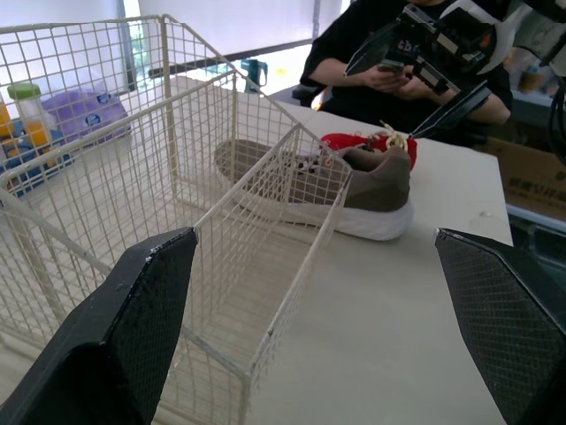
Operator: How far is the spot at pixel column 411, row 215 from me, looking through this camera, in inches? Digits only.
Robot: 17.7
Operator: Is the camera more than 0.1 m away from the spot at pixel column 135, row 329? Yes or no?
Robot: no
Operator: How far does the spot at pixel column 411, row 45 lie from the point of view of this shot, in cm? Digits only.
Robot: 32.7
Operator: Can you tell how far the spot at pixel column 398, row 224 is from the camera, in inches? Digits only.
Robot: 17.1
